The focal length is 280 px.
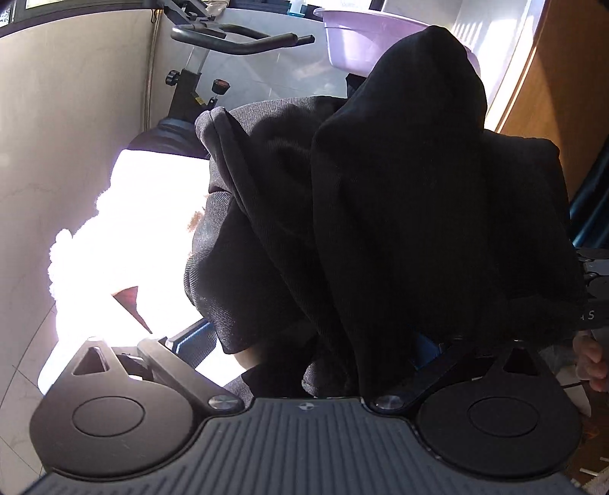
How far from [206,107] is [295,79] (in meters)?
0.384

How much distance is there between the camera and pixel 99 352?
71mm

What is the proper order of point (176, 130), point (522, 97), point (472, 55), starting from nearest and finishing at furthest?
1. point (522, 97)
2. point (472, 55)
3. point (176, 130)

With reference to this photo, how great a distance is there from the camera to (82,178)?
0.782m

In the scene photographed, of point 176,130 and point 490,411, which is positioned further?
point 176,130

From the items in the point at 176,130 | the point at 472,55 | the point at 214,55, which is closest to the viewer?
the point at 472,55

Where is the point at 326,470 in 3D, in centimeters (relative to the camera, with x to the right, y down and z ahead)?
(0.3, 3.8, 4.0)

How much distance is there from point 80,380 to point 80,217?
113.3 cm

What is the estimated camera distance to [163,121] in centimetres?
77.5

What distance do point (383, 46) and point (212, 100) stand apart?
501 millimetres

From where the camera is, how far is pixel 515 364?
0.070 m

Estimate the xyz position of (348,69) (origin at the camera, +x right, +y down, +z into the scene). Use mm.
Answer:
(106, -464, 611)

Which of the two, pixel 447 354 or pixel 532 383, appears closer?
pixel 532 383

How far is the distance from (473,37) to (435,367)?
2.995ft

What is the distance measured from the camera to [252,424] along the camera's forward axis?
0.052 meters

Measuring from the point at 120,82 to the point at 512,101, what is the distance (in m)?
1.226

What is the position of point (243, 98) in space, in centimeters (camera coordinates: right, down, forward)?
(-25.2, -61.0, 99.0)

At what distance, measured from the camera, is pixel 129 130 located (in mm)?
949

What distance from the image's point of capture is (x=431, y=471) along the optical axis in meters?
0.036

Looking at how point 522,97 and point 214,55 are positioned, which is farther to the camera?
point 214,55

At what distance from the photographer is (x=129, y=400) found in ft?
0.173

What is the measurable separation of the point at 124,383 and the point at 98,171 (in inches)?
45.71

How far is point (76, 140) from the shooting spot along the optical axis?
0.686m
